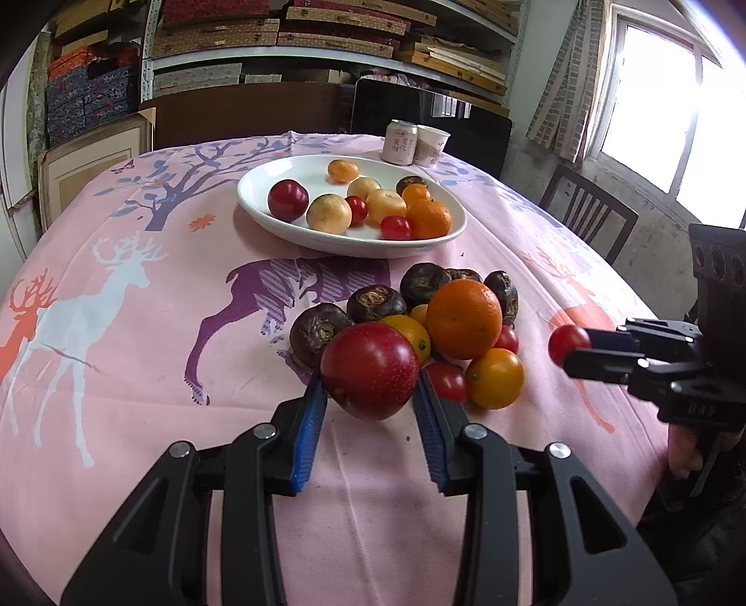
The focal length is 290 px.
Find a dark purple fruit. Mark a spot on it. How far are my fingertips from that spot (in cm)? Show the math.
Where the fingertips would meet: pixel (368, 381), depth ≈ 13.1 cm
Dark purple fruit: pixel (320, 322), depth ≈ 16.6 cm
Ahead = object depth − fingertip depth = 16.6 − 13.1 = 3.5 cm
Right of the fingertips ≈ -2.8 cm
Down from the fingertips ≈ -2.6 cm
Straight-line distance = √(ahead² + right² + down²) = √(3.5² + (-2.8)² + (-2.6)²) = 5.2 cm
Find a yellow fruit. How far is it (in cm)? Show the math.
Position in the image: (413, 331)
Opposite edges: (393, 315), (429, 354)
Span in pixels = √((429 − 393)² + (354 − 315)²) = 53 px
Physical span ≈ 3.0 cm
Depth = focal length × physical span ÷ span in pixels = 290 × 3.0 ÷ 53 = 16.4 cm
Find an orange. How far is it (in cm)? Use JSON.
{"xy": [465, 316], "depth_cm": 14.3}
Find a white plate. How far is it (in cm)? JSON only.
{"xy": [363, 240], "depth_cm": 20.8}
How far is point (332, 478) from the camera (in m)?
0.12
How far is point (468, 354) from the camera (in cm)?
14.6
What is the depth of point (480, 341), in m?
0.14
